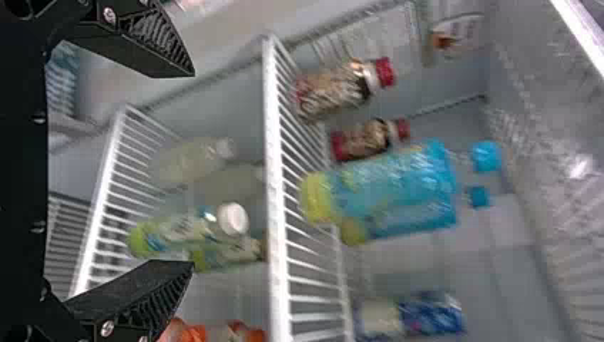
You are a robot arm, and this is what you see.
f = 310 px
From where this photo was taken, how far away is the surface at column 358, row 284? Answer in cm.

53.4 cm

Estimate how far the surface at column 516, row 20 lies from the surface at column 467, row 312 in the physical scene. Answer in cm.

42.3 cm

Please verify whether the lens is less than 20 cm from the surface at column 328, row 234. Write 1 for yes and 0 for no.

0

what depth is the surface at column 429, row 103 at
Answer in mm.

591 mm

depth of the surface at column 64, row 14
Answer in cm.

8.8 cm

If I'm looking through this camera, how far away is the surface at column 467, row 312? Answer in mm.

489 mm

